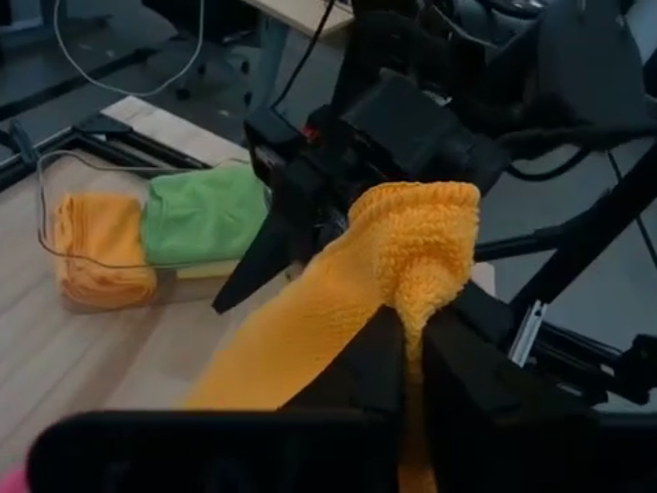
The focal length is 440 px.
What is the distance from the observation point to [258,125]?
0.862 feet

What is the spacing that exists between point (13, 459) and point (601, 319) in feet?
8.534

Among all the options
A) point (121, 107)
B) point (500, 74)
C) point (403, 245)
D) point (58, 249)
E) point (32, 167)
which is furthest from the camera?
point (121, 107)

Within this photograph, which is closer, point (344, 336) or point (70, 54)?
point (344, 336)

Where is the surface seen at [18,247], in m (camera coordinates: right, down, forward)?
(-0.365, 0.001, 0.556)

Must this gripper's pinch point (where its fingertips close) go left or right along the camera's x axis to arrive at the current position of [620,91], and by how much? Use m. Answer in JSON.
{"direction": "right", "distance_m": 0.119}

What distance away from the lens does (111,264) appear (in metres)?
0.532

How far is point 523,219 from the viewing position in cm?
265.8

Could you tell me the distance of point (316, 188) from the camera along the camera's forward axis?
0.237 meters

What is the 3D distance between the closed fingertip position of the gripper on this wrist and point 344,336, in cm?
2.0

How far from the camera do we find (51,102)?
222.7cm

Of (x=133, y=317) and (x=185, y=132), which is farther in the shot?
(x=185, y=132)

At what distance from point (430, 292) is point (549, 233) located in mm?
535

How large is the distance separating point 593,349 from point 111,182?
32.43 inches

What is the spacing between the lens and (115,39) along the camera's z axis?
279.4cm

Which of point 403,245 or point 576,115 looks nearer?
point 403,245

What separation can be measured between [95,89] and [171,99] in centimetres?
36.5

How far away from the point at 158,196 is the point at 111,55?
2543 mm

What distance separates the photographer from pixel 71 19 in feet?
8.752

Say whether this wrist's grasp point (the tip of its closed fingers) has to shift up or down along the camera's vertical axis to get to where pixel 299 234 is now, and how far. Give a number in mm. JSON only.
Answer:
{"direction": "up", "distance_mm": 27}

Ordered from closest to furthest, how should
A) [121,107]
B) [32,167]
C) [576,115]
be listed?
[576,115] < [32,167] < [121,107]

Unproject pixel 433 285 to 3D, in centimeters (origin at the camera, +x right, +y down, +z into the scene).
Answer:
(2.4, 0.9, 10.0)

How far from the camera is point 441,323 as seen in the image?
3.53 inches

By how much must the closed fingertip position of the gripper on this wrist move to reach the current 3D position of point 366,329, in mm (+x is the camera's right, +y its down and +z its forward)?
(-13, -4, -21)

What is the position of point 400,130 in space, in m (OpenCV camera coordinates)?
(0.033, -0.052, 0.200)

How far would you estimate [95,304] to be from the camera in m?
0.525

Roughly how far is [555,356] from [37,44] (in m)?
2.925
